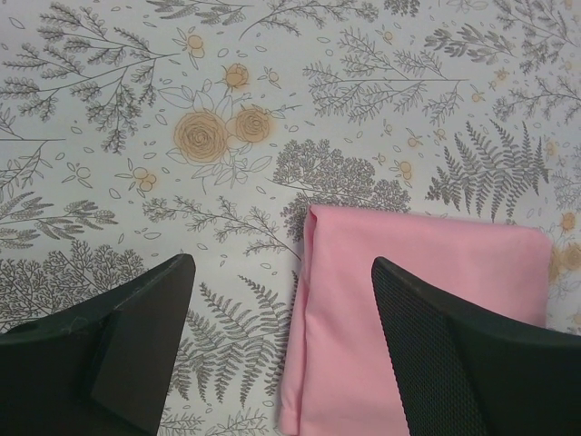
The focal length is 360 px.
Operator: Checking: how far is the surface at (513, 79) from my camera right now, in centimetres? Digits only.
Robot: 35.6
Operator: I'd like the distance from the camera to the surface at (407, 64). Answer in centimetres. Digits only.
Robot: 31.9
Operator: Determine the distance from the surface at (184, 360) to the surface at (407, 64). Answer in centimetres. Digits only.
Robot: 31.1
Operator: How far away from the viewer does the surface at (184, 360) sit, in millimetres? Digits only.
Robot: 260
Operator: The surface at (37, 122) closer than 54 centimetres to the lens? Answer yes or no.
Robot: Yes
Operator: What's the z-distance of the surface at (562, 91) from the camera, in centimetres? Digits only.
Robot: 37.6
